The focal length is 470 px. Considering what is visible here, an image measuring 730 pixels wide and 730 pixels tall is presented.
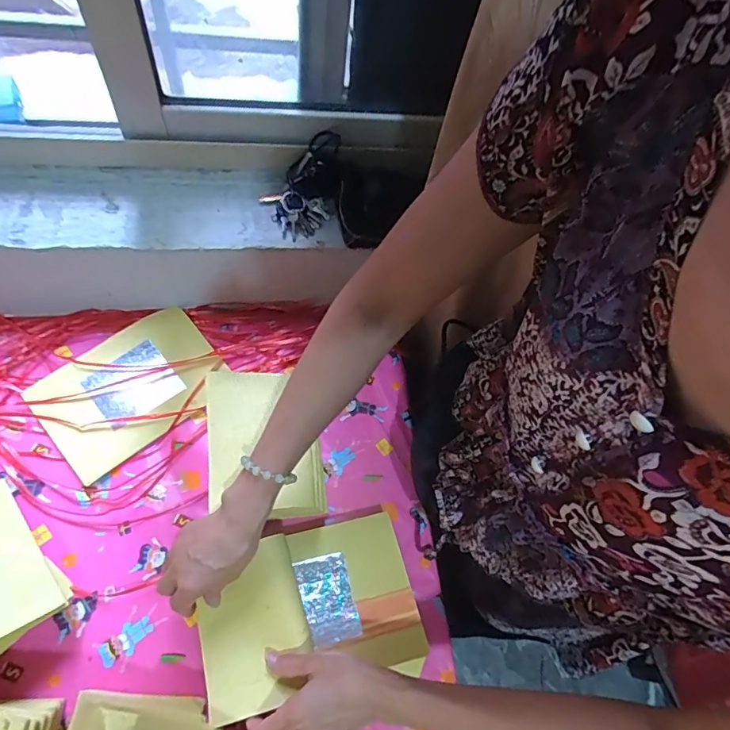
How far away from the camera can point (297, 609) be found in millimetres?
472

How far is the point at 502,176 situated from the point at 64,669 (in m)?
0.621

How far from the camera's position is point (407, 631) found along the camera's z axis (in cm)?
48.9

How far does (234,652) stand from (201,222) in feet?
1.698

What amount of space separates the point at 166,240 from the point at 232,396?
0.751ft

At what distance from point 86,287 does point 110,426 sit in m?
0.204

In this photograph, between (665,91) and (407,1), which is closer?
(665,91)

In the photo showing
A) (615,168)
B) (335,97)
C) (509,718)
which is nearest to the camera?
(615,168)

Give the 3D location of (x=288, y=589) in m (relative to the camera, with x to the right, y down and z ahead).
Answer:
(-0.084, 0.246, 0.480)

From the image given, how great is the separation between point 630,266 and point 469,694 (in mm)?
340

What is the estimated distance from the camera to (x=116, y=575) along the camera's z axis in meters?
0.515

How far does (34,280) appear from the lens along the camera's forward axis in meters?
0.623

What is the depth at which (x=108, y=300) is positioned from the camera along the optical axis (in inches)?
26.49

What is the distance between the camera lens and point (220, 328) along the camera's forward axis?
68.5cm

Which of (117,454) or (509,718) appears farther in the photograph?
(117,454)

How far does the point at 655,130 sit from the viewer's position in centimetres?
21.9

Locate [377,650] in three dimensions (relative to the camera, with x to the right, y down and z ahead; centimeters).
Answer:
(1.2, 31.3, 48.0)

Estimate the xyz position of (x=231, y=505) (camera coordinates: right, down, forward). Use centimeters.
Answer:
(-12.7, 13.5, 42.5)

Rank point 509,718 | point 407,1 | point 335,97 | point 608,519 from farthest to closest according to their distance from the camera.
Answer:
point 335,97, point 407,1, point 509,718, point 608,519

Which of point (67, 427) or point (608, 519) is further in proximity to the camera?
point (67, 427)

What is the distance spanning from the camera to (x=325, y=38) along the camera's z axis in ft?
1.766

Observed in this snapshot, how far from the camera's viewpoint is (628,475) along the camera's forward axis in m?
0.249

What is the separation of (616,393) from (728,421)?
0.064 metres
